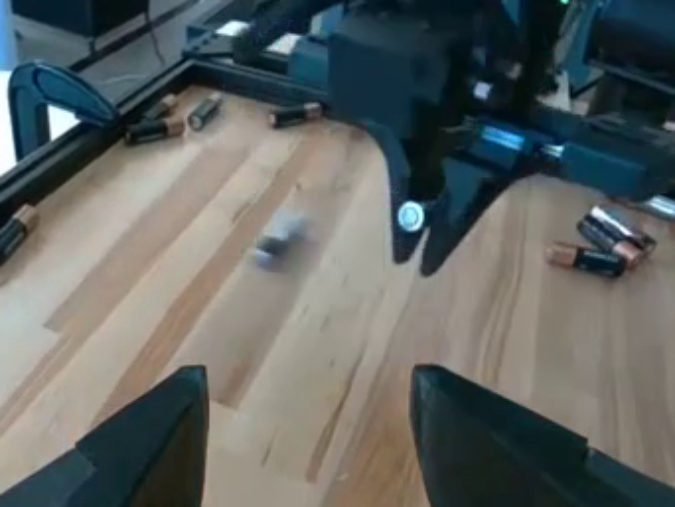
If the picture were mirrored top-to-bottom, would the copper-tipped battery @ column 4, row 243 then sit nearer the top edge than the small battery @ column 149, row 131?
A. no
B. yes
B
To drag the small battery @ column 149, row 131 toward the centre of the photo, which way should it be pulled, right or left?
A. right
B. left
A
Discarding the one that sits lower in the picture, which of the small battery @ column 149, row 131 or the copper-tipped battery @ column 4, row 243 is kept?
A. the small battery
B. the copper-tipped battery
A
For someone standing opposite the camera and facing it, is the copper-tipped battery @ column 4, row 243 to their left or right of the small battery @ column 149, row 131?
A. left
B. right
B
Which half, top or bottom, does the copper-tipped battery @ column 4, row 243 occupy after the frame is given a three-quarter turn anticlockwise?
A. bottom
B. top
B
